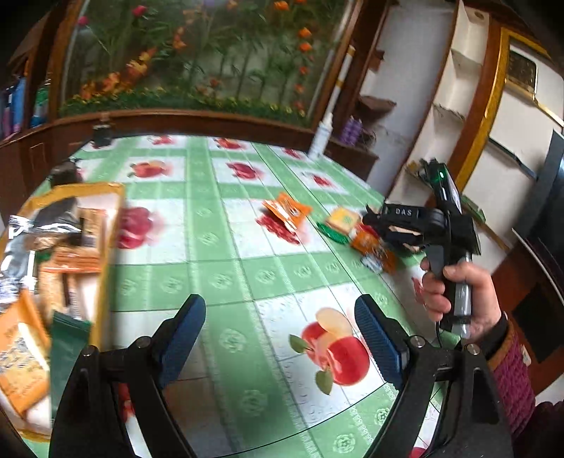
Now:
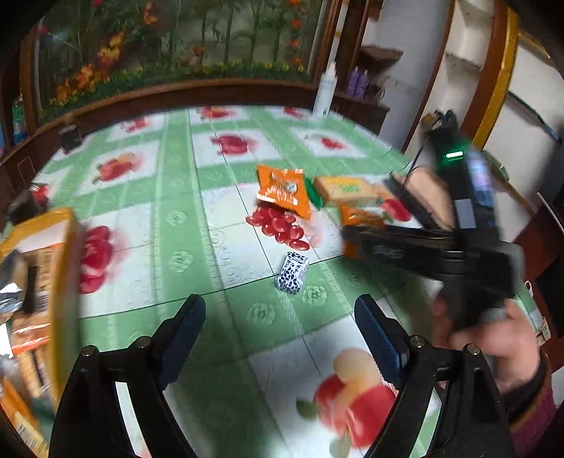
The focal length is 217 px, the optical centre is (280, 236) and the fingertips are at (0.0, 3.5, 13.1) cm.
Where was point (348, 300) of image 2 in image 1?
[327, 278]
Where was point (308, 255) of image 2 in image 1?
[299, 248]
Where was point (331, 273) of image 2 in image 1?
[315, 261]
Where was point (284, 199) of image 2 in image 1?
[284, 213]
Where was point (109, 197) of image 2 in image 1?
[146, 189]
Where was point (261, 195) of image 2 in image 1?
[267, 208]
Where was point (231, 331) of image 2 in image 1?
[244, 284]
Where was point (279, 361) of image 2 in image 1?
[277, 307]
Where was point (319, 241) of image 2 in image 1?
[307, 241]
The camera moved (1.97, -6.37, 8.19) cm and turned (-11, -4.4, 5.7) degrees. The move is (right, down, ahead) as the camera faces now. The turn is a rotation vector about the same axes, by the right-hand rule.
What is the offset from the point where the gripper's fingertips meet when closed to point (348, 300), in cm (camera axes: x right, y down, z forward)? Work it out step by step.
Match in image 1: (327, 278)
Lens distortion: small
With the camera's turn undone = (327, 278) rotated by (11, 4.4, -5.7) degrees = (346, 231)
Disparity in y = 231 - 300 = -69 px
Pixels from centre = 231 - 236 = -5 px
Depth = (focal length * move down - pixels from centre * move ahead) / disparity = (217 * (-6.37) - (-5) * 8.19) / (-69) = (-1382.29 - (-40.95)) / (-69) = -1341.34 / (-69) = 19.4 cm
Right of the camera: about 6.6 cm
Down from the camera: about 6.1 cm
From the fingertips = (right, down, depth) - fingertips = (6.6, 6.1, 19.4) - (0.0, 3.5, 13.1) = (6.6, 2.6, 6.3) cm
Is that point where the fingertips would close? no
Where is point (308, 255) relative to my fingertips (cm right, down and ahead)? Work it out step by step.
Match in image 1: (299, 248)
Lens distortion: small
With the camera's turn undone = (299, 248) rotated by (11, 4.4, -5.7) degrees = (315, 203)
Disparity in y = 203 - 255 = -52 px
Pixels from centre = 203 - 236 = -33 px
Depth = (focal length * move down - pixels from centre * move ahead) / disparity = (217 * (-6.37) - (-33) * 8.19) / (-52) = (-1382.29 - (-270.27)) / (-52) = -1112.02 / (-52) = 21.4 cm
Right of the camera = (x - centre x) * depth / focal length = (308 - 280) * 21.4 / 217 = 2.8 cm
Down from the camera = (y - centre y) * depth / focal length = (255 - 236) * 21.4 / 217 = 1.9 cm
From the fingertips = (right, down, depth) - fingertips = (2.8, 1.9, 21.4) - (0.0, 3.5, 13.1) = (2.8, -1.6, 8.3) cm
Is that point where the fingertips would close? no
